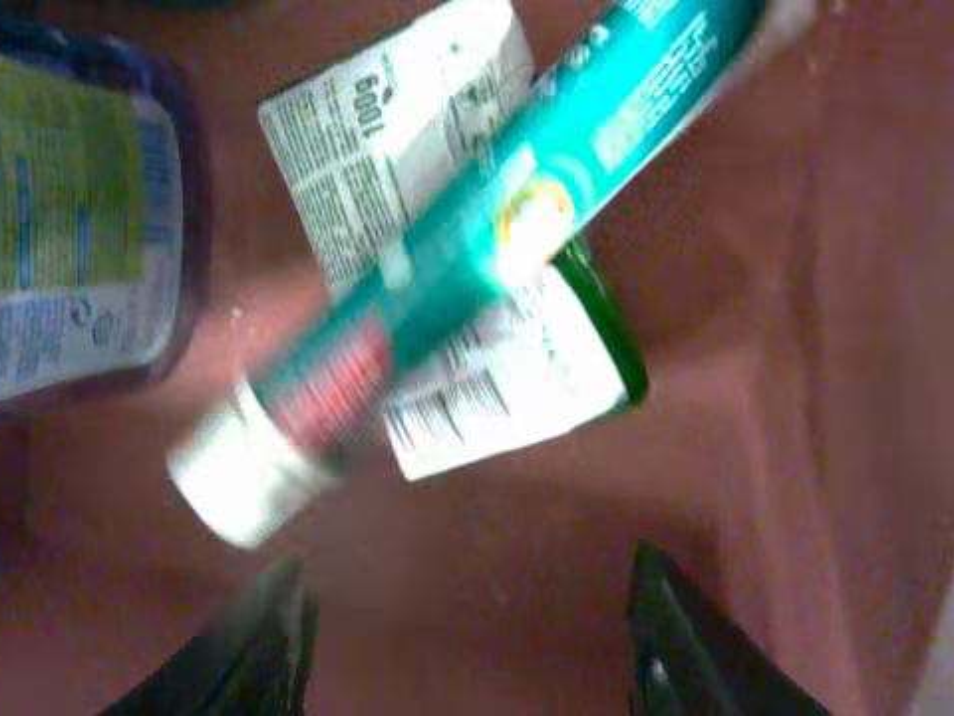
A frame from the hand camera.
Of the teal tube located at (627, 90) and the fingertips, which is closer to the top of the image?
the teal tube located at (627, 90)

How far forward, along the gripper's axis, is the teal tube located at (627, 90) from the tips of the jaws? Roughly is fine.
around 4 cm

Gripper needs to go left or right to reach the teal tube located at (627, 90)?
right

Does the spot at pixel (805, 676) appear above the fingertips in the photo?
no

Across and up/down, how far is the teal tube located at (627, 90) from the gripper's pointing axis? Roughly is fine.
3 cm right, 7 cm up

